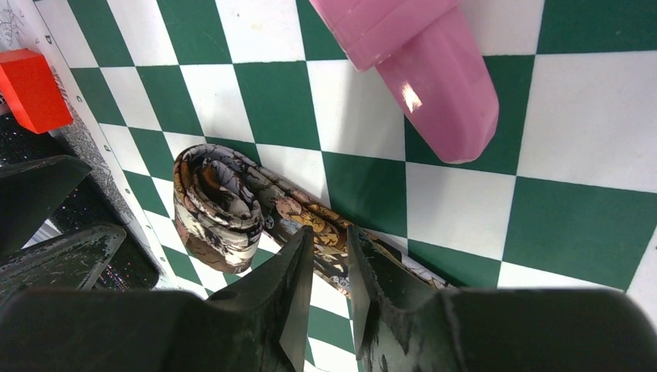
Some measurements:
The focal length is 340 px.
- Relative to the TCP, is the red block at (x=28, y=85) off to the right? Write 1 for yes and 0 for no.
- 0
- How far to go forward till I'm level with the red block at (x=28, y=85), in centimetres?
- 11.5 cm forward.
